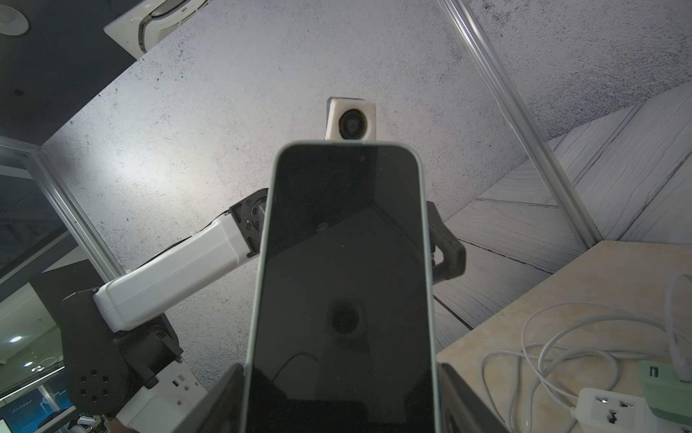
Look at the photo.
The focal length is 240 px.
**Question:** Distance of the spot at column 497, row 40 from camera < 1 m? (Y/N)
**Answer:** Y

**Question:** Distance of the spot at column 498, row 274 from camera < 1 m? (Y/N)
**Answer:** Y

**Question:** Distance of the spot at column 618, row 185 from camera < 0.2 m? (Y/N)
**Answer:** N

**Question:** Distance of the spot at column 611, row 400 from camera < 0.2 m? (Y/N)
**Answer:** N

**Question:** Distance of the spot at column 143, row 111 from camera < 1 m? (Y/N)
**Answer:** Y

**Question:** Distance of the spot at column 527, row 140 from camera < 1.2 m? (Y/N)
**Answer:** Y

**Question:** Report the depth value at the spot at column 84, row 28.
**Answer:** Approx. 1.117 m

